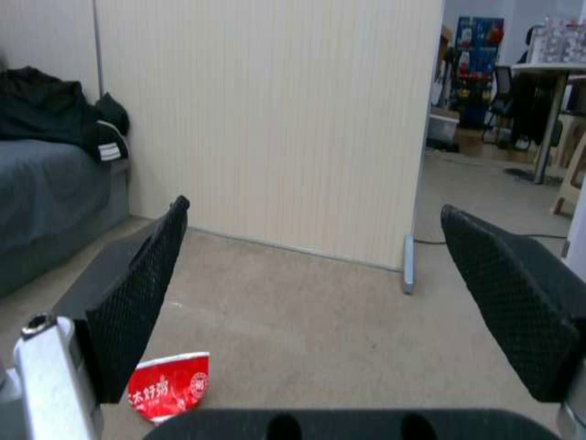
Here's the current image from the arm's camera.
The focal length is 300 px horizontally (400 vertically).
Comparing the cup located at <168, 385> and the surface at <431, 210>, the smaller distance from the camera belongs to the cup located at <168, 385>.
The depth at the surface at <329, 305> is 904 millimetres.
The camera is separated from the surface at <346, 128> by 1046 millimetres.
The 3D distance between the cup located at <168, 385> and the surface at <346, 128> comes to 796 millimetres.
